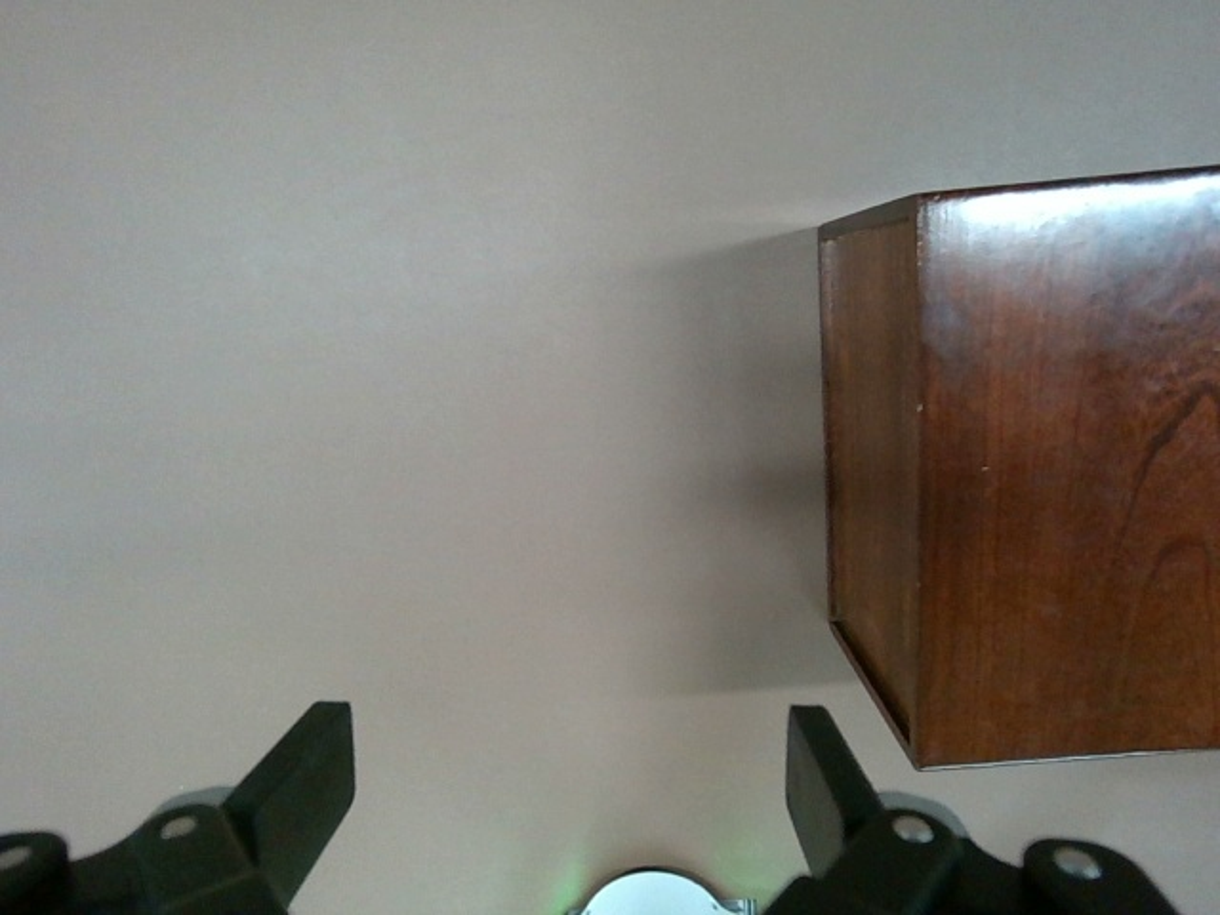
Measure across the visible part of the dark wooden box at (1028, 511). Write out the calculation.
True size ≈ 34.3 cm
Endpoints: (1018, 188), (1037, 758)
Size in pixels = sqrt((1037 - 1018)^2 + (758 - 188)^2) = 570 px
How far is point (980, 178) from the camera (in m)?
0.584
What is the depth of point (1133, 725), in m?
0.456
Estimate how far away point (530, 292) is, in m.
0.613
